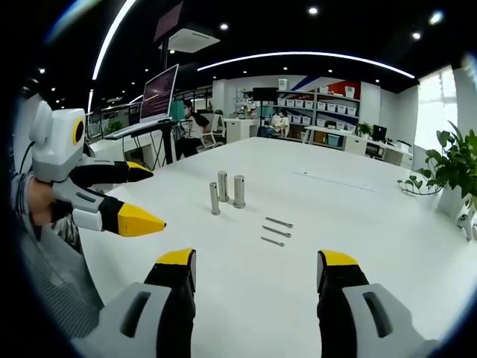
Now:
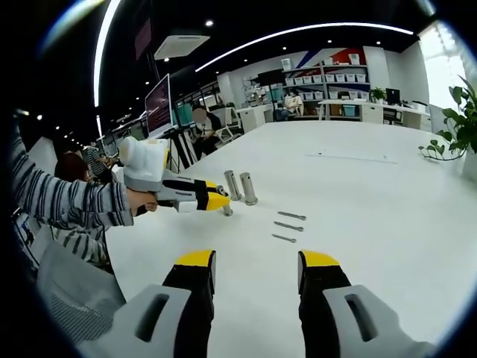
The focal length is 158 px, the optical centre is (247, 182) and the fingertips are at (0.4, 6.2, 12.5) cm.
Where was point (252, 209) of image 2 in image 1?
[240, 211]
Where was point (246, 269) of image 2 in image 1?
[234, 267]
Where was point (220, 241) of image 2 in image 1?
[207, 238]
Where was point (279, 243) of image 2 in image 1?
[267, 246]
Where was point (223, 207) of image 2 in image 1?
[212, 206]
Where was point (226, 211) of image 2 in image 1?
[214, 210]
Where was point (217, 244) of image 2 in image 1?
[203, 240]
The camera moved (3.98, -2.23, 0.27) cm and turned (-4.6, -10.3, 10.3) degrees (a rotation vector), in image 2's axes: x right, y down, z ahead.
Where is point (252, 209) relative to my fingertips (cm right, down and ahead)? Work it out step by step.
Same point in image 1: (240, 211)
Lens distortion: small
Corrected for the turn = (240, 211) rotated by (4.6, 10.3, -10.3) degrees = (273, 197)
Parallax in x = 273 - 252 = 21 px
Pixels from centre = 273 - 247 = 26 px
Depth = (focal length * move right - pixels from centre * move ahead) / parallax = (158 * 3.98 - 26 * 0.27) / 21 = (628.84 - 7.02) / 21 = 621.82 / 21 = 29.6 cm
Right of the camera = (x - centre x) * depth / focal length = (252 - 247) * 29.6 / 158 = 0.9 cm
Down from the camera = (y - centre y) * depth / focal length = (209 - 182) * 29.6 / 158 = 5.1 cm
From the fingertips = (right, down, depth) - fingertips = (0.9, 5.1, 29.6) - (0.4, 6.2, 12.5) = (0.5, -1.1, 17.1) cm
Would the fingertips close on that exact spot? no
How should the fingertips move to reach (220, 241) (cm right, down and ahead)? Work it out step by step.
Same point in image 1: (207, 238)
Lens distortion: small
Corrected for the turn = (207, 238) rotated by (4.6, 10.3, -10.3) degrees = (246, 226)
Parallax in x = 246 - 220 = 26 px
Pixels from centre = 246 - 247 = -1 px
Depth = (focal length * move right - pixels from centre * move ahead) / parallax = (158 * 3.98 - (-1) * 0.27) / 26 = (628.84 - (-0.27)) / 26 = 629.11 / 26 = 24.2 cm
Right of the camera ~ -4.4 cm
Down from the camera ~ 9.5 cm
From the fingertips = (right, down, depth) - fingertips = (-4.4, 9.5, 24.2) - (0.4, 6.2, 12.5) = (-4.8, 3.3, 11.7) cm
Would the fingertips close on that exact spot? no
